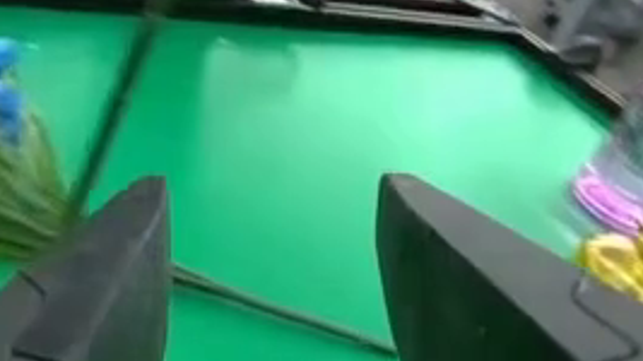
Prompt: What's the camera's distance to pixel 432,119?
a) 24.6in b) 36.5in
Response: a

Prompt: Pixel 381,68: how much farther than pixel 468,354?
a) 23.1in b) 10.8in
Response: a

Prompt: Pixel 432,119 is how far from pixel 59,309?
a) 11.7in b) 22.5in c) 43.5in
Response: b

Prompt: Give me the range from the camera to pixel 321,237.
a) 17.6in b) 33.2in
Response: a

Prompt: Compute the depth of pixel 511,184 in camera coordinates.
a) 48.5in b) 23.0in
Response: b

